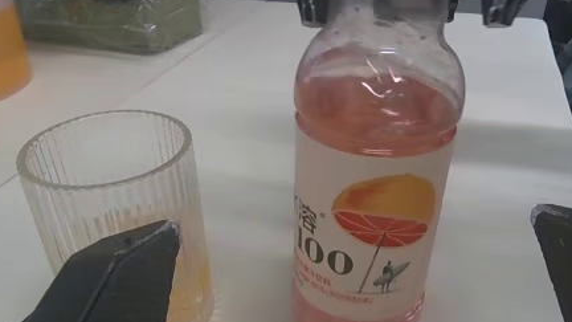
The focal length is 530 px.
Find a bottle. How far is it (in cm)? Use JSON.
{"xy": [379, 82], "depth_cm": 18.1}
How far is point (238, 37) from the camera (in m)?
0.649
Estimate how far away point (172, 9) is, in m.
0.583
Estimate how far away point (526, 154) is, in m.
0.391
